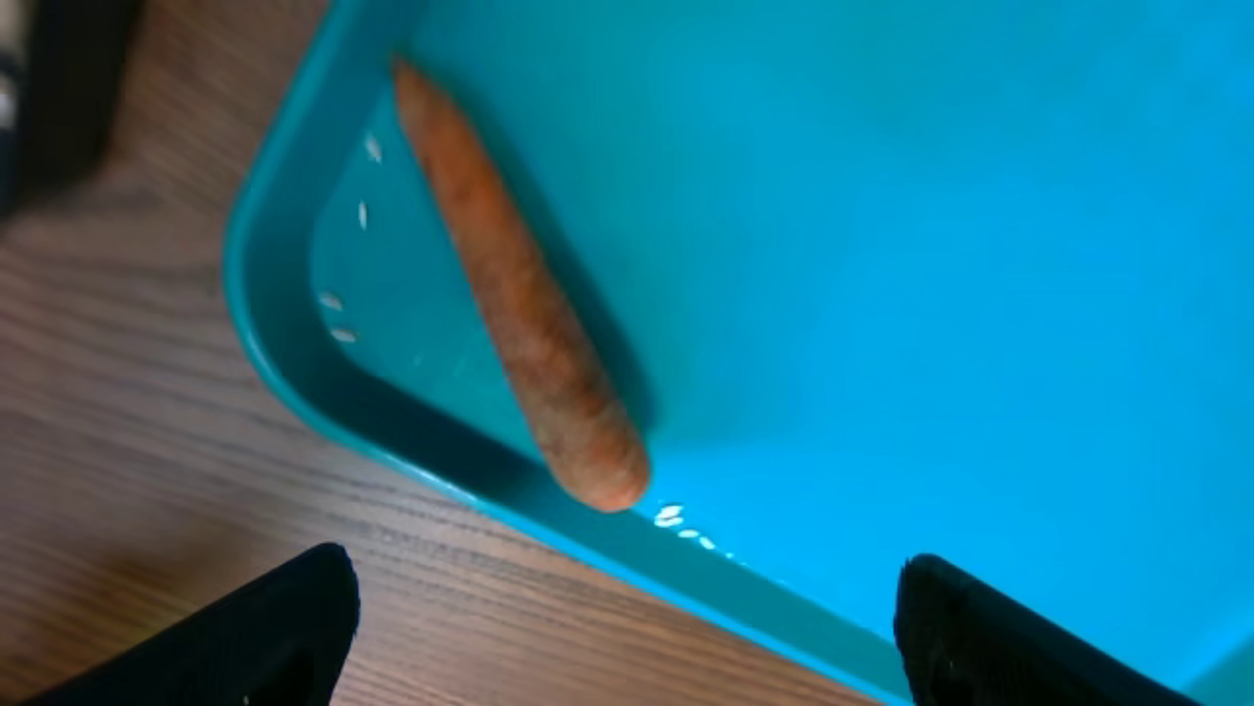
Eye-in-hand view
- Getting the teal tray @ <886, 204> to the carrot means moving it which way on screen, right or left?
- Left
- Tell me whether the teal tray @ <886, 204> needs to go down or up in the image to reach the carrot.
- Down
